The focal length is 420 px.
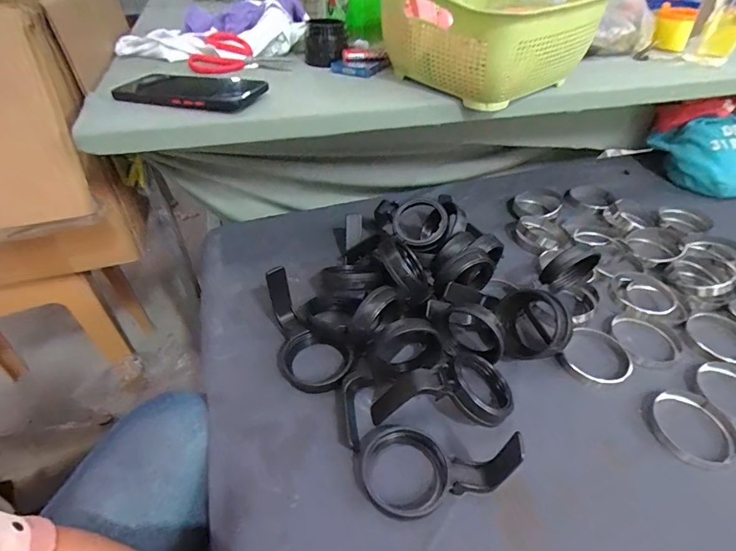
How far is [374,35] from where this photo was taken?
0.659 meters

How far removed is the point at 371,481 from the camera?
1.166 ft

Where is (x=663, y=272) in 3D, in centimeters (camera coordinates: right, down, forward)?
(39.1, -0.4, 55.2)

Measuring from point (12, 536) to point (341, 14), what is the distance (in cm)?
72.2

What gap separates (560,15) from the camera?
1.423ft

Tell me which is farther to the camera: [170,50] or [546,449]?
[170,50]

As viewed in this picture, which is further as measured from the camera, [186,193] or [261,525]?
[186,193]

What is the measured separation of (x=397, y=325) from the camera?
0.409 m

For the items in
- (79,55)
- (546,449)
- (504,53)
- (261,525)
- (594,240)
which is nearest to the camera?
(261,525)

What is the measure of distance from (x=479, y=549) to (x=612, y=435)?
0.172 metres

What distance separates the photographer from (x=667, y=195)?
737mm

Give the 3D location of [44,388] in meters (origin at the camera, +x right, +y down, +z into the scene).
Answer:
(-0.886, 0.311, 1.143)

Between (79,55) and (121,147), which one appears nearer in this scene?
(121,147)

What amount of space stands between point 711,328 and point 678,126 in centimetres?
45.0

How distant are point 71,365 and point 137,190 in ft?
2.725

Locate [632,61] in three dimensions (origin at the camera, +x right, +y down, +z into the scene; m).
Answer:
(0.425, -0.344, 0.670)

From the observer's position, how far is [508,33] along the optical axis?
41.4cm

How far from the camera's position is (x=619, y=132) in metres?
0.800

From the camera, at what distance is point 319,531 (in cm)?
33.1

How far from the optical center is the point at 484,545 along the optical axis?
0.327 m

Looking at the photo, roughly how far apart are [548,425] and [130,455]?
376 millimetres

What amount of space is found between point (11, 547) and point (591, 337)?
1.693 feet

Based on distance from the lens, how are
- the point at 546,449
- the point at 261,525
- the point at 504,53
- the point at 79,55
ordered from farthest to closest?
the point at 79,55, the point at 504,53, the point at 546,449, the point at 261,525
